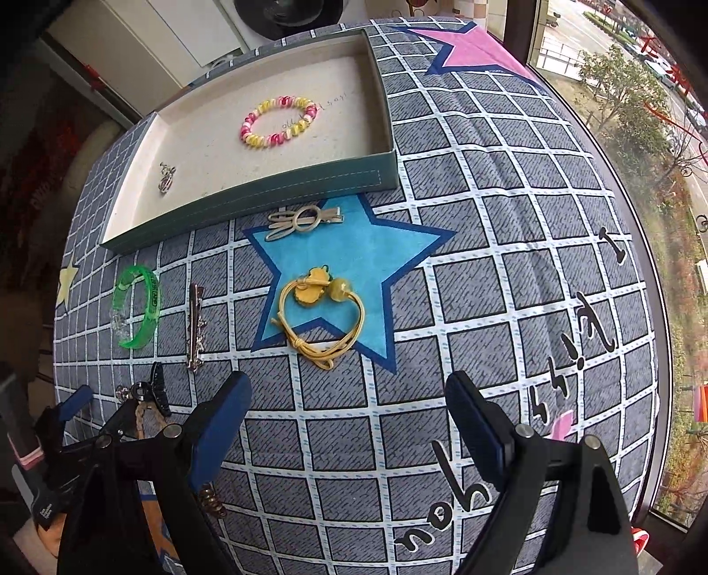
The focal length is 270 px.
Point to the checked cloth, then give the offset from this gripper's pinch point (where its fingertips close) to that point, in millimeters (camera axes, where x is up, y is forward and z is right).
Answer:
(487, 248), offset (68, 13, 81)

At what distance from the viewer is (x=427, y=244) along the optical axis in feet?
0.496

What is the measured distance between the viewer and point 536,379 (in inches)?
4.77

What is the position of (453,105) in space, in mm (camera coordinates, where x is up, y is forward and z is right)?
(158, 164, 86)

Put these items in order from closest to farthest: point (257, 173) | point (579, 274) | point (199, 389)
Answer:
point (579, 274), point (199, 389), point (257, 173)

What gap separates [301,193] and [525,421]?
19.4 cm

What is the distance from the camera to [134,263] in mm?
210

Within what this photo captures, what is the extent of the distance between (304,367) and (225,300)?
0.239 feet

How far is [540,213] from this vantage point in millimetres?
137

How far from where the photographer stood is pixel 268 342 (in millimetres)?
161

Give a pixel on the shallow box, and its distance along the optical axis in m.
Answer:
(248, 195), 0.158 m

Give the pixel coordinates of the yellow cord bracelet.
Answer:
[321, 321]

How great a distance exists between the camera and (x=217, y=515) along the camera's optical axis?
140 mm

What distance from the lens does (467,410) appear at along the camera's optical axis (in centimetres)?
8.5

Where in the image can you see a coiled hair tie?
(278,122)

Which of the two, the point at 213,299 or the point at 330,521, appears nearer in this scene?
the point at 330,521

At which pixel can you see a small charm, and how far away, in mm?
[167,177], 213 mm

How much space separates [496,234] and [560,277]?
5.0 centimetres

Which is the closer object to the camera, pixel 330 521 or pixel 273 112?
pixel 330 521

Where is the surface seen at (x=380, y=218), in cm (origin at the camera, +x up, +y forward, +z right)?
(5.1, 16.1, 2.1)

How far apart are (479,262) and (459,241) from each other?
1.7 cm

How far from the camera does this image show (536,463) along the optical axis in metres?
0.052
